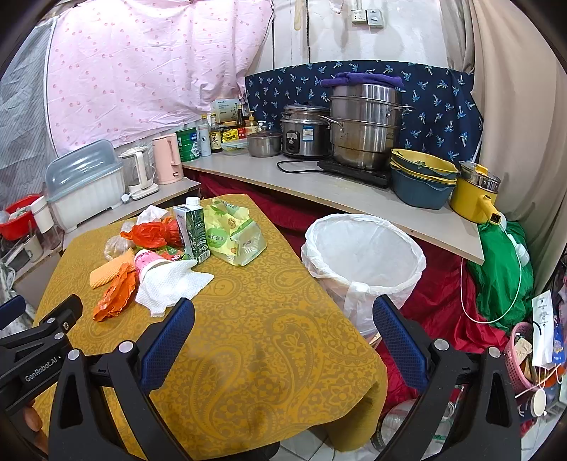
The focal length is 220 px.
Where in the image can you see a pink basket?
[524,354]

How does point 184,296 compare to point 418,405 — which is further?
point 184,296

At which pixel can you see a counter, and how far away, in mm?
[354, 198], 612 mm

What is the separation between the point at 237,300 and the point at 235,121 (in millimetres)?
1267

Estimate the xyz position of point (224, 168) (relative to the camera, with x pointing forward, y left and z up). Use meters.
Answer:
(0.891, 0.262, 0.299)

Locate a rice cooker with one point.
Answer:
(304,134)

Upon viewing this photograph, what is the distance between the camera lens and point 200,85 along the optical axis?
103.1cm

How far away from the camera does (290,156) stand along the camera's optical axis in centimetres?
100.1

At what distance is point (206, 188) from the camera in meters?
1.007

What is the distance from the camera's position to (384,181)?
65.8cm

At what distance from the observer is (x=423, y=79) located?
630mm

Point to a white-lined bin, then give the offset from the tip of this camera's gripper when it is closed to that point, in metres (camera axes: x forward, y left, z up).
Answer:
[365,262], offset (0.440, -0.216, -0.029)

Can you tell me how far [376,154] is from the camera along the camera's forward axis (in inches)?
26.62

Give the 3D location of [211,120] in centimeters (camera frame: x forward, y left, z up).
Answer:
(118.6, 46.7, 74.5)

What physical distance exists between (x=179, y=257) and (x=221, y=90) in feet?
4.162

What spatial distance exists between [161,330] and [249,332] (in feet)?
0.813

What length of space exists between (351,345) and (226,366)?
0.178 metres

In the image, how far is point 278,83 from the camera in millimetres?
1094

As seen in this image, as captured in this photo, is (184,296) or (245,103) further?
(245,103)

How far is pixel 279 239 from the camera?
503 millimetres

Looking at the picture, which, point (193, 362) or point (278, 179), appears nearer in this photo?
point (193, 362)
